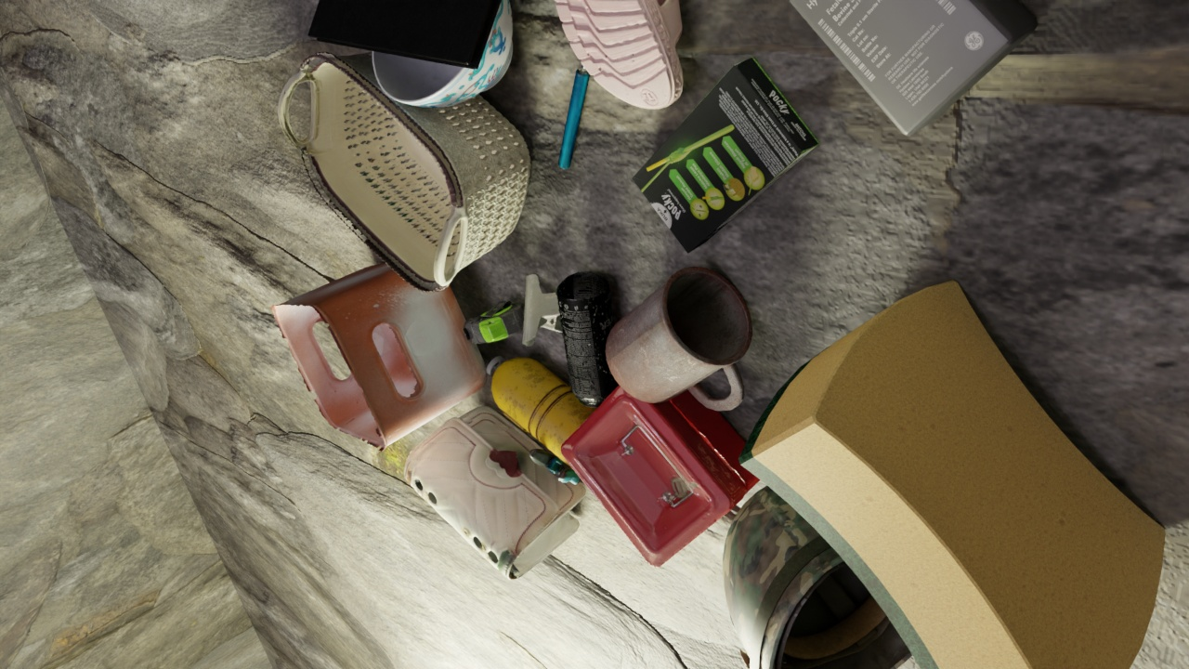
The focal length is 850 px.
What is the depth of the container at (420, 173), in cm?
85.4
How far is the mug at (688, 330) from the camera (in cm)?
74.5
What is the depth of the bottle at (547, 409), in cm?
95.7
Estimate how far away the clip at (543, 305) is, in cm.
88.6
